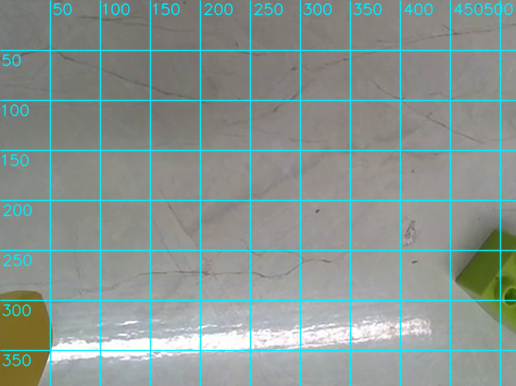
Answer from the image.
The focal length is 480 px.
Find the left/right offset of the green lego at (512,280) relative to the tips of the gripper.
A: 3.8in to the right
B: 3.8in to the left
A
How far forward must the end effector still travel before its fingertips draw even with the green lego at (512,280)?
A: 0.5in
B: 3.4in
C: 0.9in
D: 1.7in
B
